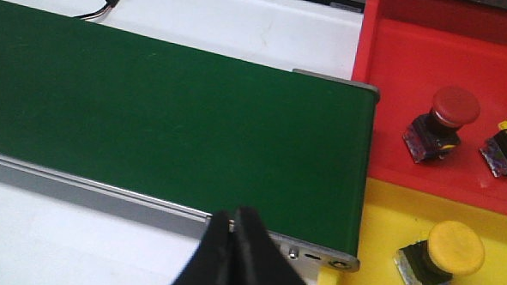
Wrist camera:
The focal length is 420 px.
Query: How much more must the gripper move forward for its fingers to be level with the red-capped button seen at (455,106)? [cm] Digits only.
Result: 23.7
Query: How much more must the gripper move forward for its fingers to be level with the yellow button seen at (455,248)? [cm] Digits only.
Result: 14.6
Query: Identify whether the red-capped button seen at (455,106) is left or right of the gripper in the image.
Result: right
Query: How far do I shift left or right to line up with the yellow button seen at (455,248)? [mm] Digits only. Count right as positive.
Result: +148
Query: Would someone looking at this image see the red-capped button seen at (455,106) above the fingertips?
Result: yes
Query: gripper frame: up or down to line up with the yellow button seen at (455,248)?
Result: down
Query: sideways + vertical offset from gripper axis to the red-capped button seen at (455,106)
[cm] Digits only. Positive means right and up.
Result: +18.0, -3.6
